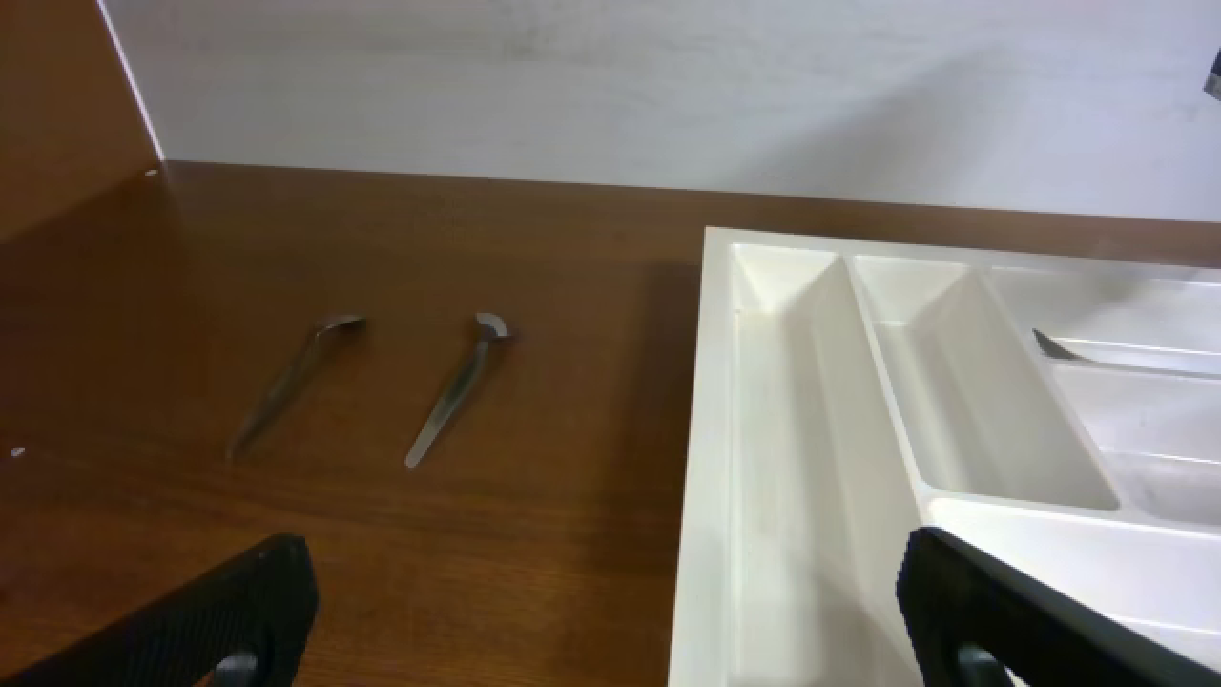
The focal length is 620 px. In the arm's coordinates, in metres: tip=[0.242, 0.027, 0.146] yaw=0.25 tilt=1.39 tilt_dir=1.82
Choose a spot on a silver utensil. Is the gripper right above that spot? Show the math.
Silver utensil: pixel (493, 331)
Going straight down, the gripper lands: below the picture
Error right in the picture ≈ -0.077 m
Error up in the picture ≈ 0.280 m
Picture right, in the arm's axes = (cos(yaw), sin(yaw)) = (cos(0.25), sin(0.25)) = (0.969, 0.247)
Picture up, in the arm's axes = (-sin(yaw), cos(yaw)) = (-0.247, 0.969)
Move = error right · picture right + error up · picture up = -0.077 · (0.969, 0.247) + 0.280 · (-0.247, 0.969) = (-0.144, 0.252) m
Target = tip + move = (0.242, 0.027) + (-0.144, 0.252) = (0.098, 0.279) m
Distance to move = √((-0.144)² + 0.252²) = 0.290 m
Lined up (within 0.02 m)? 0.290 ≥ 0.02, so no
